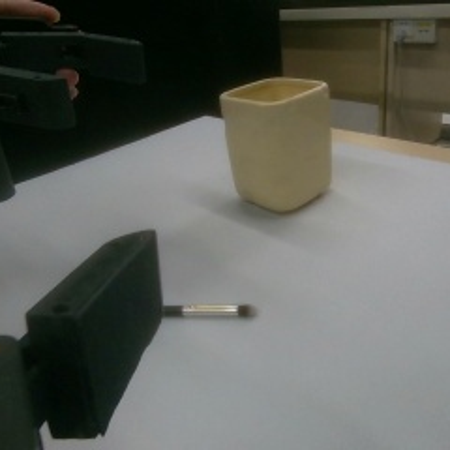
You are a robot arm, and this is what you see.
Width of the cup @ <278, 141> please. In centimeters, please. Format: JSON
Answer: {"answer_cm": 9.9}
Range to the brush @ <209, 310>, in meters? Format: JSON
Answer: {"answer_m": 0.294}
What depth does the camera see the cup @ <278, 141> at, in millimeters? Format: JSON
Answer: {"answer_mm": 356}
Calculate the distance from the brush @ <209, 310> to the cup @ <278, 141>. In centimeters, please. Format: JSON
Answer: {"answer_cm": 15.6}
